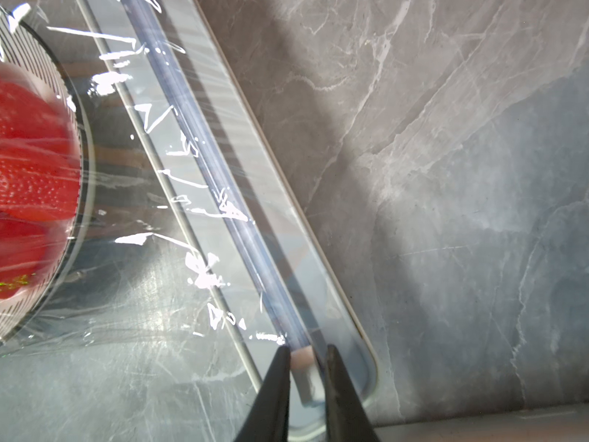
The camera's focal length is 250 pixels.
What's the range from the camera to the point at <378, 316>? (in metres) 0.164
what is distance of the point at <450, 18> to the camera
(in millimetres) 166
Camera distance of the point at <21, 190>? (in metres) 0.138
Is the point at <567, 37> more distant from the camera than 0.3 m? no
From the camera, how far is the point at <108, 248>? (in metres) 0.176
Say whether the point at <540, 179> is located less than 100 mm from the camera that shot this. no
